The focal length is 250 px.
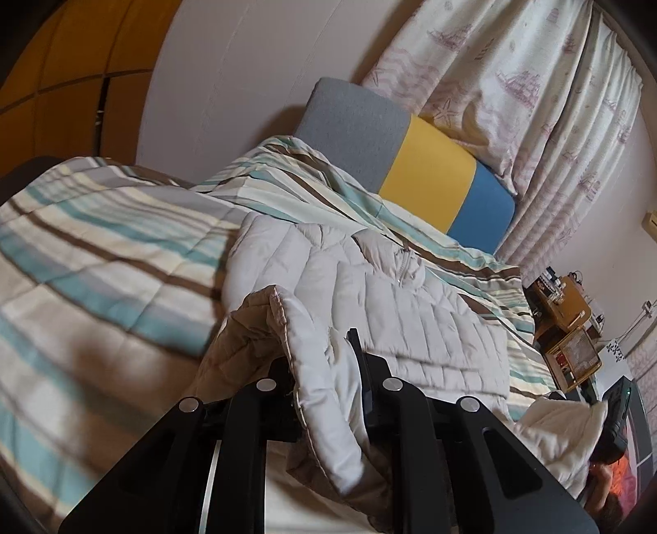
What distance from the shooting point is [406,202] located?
974 millimetres

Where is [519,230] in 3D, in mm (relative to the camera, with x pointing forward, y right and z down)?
(1143, 1087, -256)

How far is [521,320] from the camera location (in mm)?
861

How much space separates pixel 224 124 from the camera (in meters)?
1.06

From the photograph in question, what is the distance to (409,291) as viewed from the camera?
41.0 centimetres

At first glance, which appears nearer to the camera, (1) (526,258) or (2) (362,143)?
(2) (362,143)

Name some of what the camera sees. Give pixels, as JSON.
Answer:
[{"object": "wooden side table", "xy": [570, 328]}, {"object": "striped duvet", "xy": [102, 255]}]

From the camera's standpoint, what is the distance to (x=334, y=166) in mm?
869

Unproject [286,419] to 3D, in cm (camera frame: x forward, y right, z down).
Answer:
(6.5, -1.3, 4.2)

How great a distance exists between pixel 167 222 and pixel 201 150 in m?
1.11

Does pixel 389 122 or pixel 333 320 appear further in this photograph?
pixel 389 122

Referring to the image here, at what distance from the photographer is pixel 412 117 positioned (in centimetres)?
85.2

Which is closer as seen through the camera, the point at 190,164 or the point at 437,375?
the point at 437,375

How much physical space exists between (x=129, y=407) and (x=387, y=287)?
1.250 ft

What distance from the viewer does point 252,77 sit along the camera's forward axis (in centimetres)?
91.1

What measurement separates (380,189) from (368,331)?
2.507ft

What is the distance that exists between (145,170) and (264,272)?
1.279ft

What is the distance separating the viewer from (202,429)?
5.6cm
